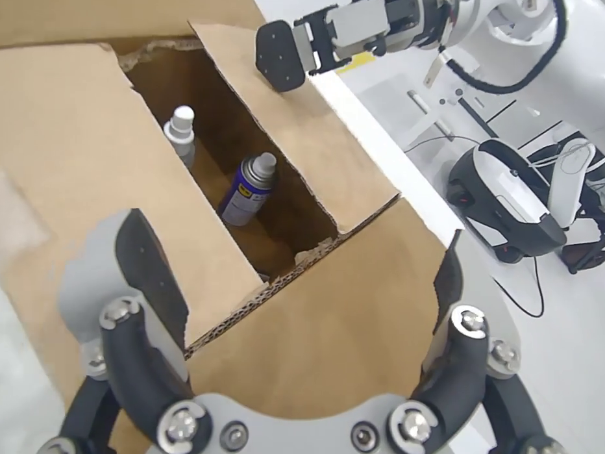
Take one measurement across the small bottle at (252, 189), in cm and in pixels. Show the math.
Real span ≈ 3.9 cm
Endpoints: (234, 180), (267, 197)
Span in the image = √((267 - 234)² + (197 - 180)²) = 37 px
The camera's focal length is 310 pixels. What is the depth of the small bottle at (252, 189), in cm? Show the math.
Depth = focal length · real span / span in the image = 310 · 3.9 / 37 = 32.7 cm
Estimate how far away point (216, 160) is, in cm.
41.1
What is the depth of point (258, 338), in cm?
18.6
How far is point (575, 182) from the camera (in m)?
1.476
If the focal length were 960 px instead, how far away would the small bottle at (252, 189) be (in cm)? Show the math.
Depth = focal length · real span / span in the image = 960 · 3.9 / 37 = 101.2 cm
